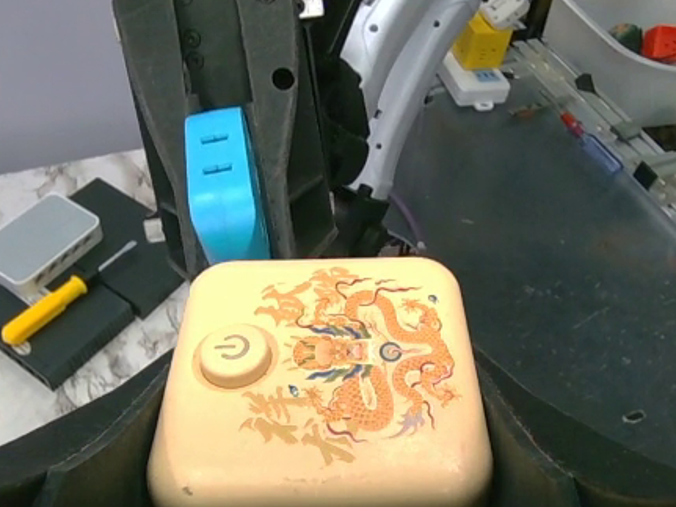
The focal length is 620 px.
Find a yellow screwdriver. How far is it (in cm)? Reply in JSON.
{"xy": [16, 333], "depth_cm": 53.4}
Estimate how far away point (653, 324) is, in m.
0.690
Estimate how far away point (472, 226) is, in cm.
74.3
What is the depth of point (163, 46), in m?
0.213
